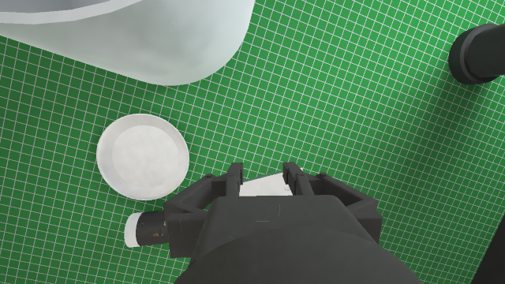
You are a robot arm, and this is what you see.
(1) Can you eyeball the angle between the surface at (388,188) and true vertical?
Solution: Approx. 90°
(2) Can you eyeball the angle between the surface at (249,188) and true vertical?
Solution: Approx. 90°
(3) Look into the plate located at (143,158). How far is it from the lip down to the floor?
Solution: Approx. 0.7 cm
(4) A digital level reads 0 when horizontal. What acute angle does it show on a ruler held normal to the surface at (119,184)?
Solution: Approx. 66°
